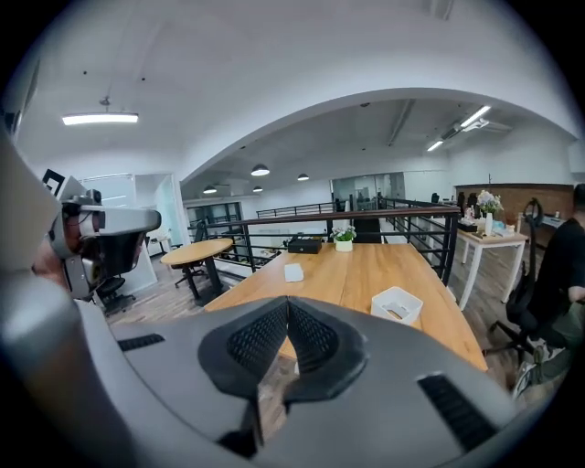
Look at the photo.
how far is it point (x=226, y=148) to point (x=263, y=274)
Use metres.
1.96 meters
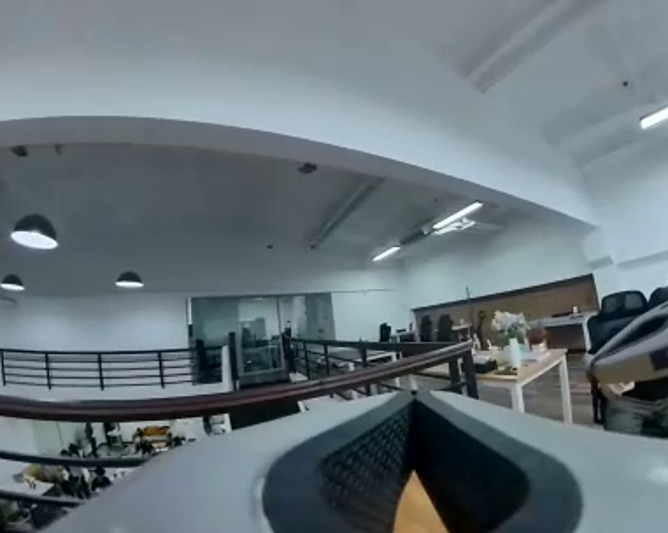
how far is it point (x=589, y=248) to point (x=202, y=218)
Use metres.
6.90 meters
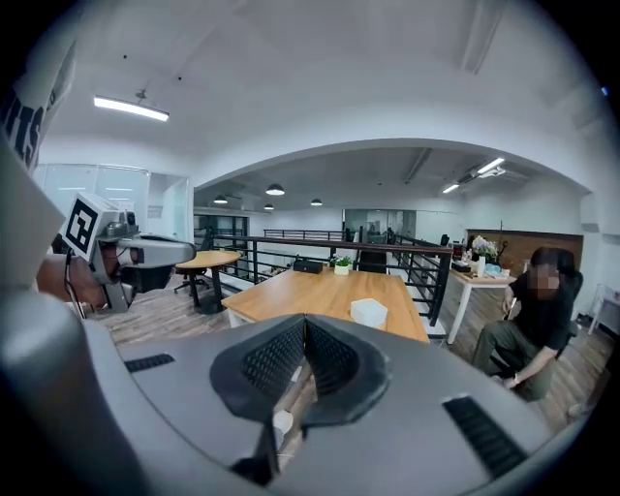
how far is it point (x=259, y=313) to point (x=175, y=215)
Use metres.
4.10 meters
